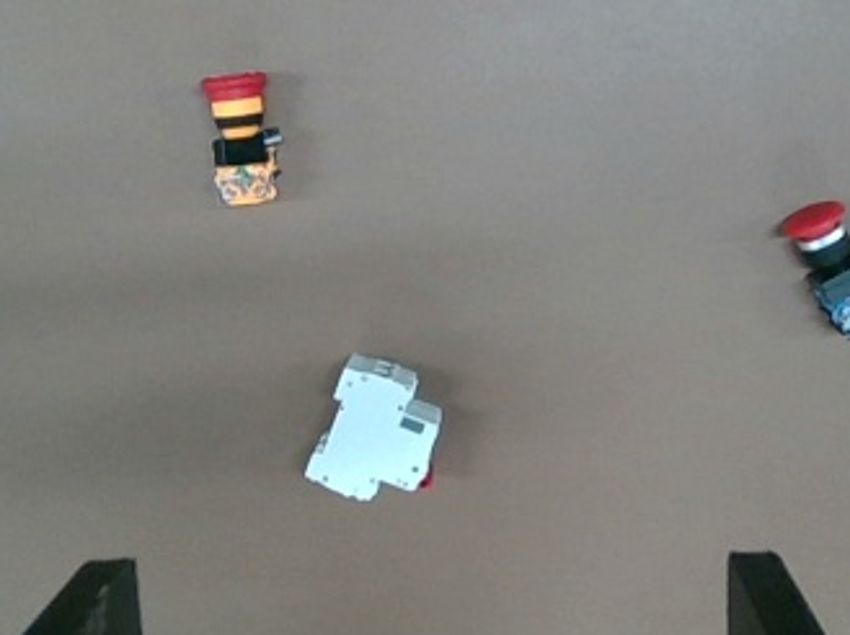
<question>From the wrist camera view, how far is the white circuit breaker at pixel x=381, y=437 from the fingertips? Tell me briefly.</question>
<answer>I'd put it at 44.4 centimetres.</answer>
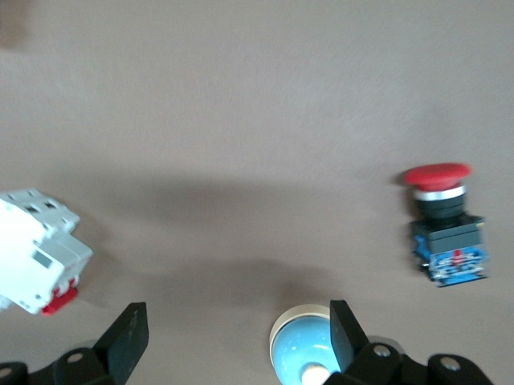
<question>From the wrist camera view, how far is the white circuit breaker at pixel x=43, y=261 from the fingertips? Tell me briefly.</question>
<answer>I'd put it at 14.3 centimetres.</answer>
